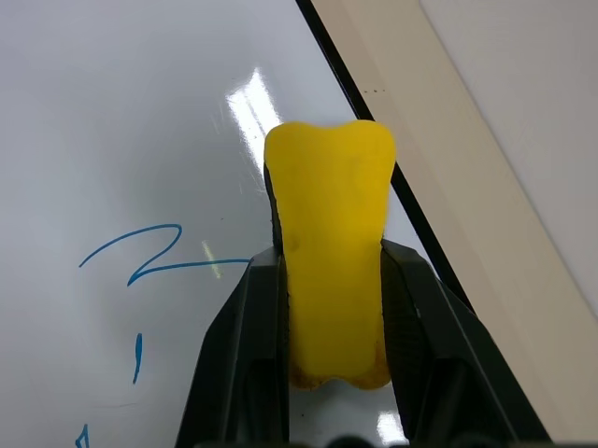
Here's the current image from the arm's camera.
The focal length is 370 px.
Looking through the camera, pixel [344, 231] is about 3.6 inches away.
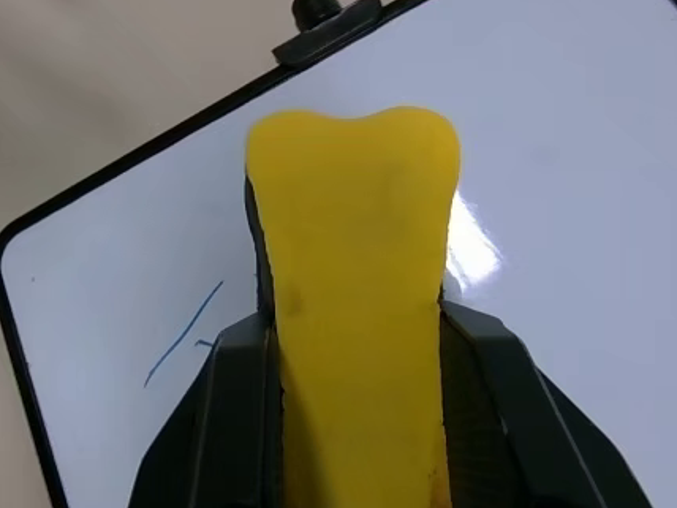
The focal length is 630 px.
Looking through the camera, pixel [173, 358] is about 6.0 inches away.
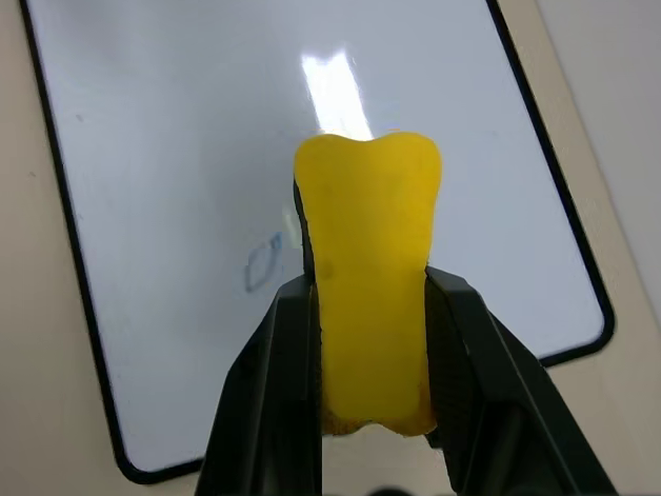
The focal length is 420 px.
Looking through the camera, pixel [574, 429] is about 2.4 inches away.
